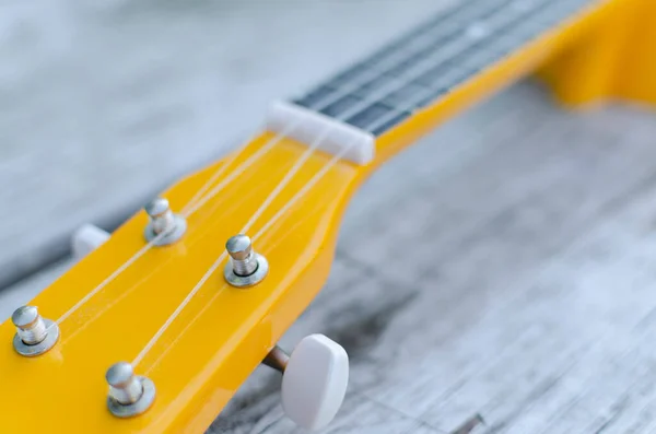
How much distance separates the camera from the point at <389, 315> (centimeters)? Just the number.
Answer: 32.0
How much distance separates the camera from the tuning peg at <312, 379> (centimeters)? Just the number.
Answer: 25.0
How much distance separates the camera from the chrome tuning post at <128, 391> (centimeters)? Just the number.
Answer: 23.5
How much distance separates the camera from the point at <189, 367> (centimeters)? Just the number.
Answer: 24.5
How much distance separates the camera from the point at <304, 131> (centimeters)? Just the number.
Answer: 30.5
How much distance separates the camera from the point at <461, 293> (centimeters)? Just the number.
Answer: 32.7
